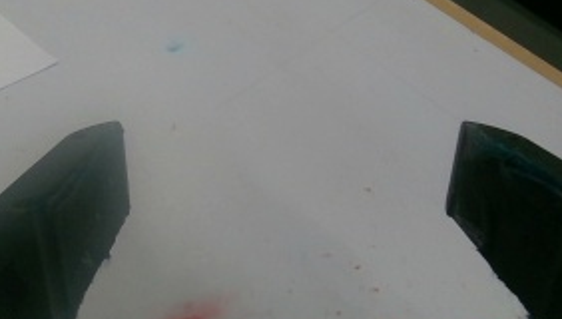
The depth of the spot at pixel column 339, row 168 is 23 cm.
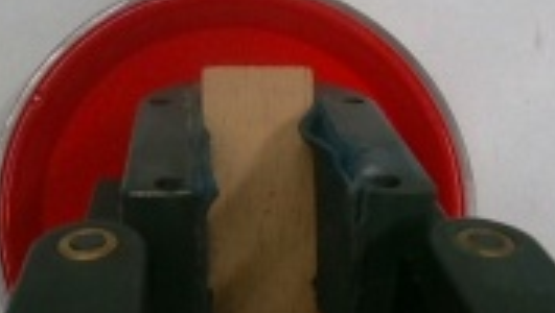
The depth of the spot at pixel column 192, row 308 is 8 cm.
